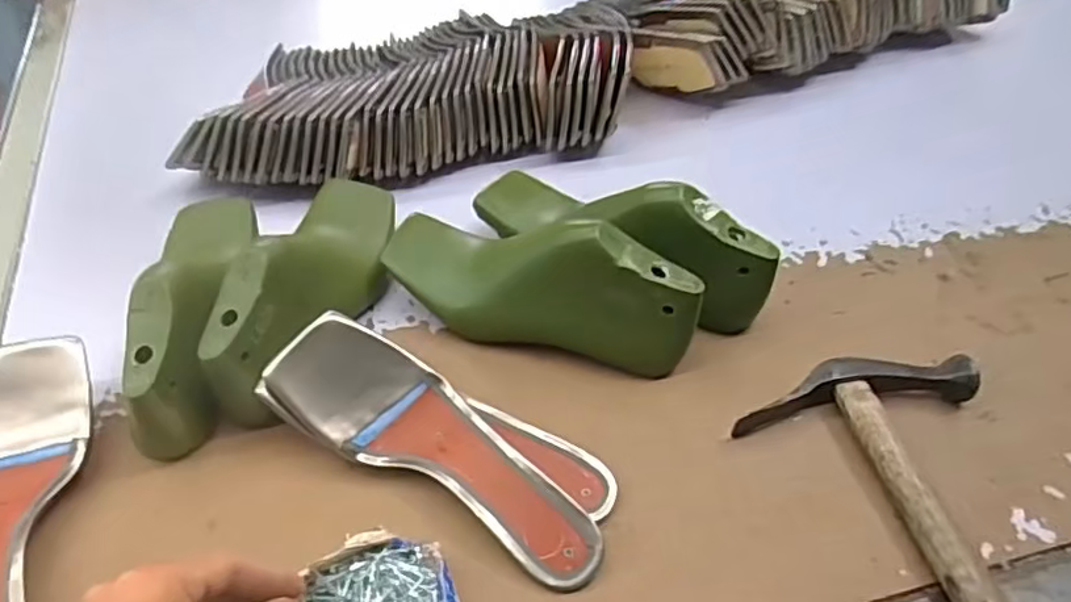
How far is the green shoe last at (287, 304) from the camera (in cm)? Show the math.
Edges: (389, 193), (213, 395)
Actual size ≈ 19.6 cm
Apparent size = √((389 - 213)² + (395 - 193)²) = 268 px
Focal length ≈ 730 px
Depth = focal length · actual size / apparent size = 730 · 19.6 / 268 = 53.4 cm
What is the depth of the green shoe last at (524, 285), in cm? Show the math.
Edges: (384, 250), (699, 314)
Actual size ≈ 23.3 cm
Apparent size = √((699 - 384)² + (314 - 250)²) = 321 px
Depth = focal length · actual size / apparent size = 730 · 23.3 / 321 = 53.0 cm
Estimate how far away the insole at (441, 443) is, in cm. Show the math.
Edges: (283, 348), (604, 553)
Actual size ≈ 23.5 cm
Apparent size = √((604 - 283)² + (553 - 348)²) = 381 px
Depth = focal length · actual size / apparent size = 730 · 23.5 / 381 = 45.0 cm
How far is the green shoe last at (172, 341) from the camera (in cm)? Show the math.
Edges: (214, 198), (155, 461)
Actual size ≈ 19.4 cm
Apparent size = √((214 - 155)² + (461 - 198)²) = 270 px
Depth = focal length · actual size / apparent size = 730 · 19.4 / 270 = 52.5 cm
